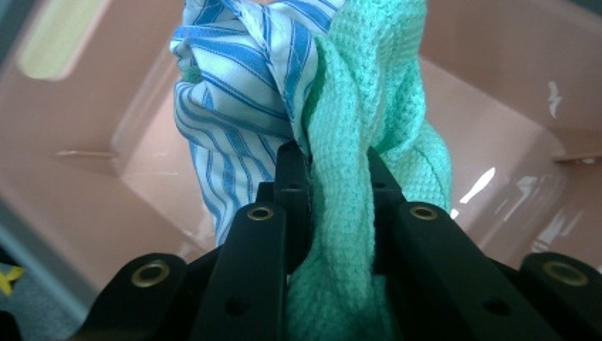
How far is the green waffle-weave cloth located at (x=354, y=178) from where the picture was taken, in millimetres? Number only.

81

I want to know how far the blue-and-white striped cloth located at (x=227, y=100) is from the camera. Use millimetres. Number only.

100

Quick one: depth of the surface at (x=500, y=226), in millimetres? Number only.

173

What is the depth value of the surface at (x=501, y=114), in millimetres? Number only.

174

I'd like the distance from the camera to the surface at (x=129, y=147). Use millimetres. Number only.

223

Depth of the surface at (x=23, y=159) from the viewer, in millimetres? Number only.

167

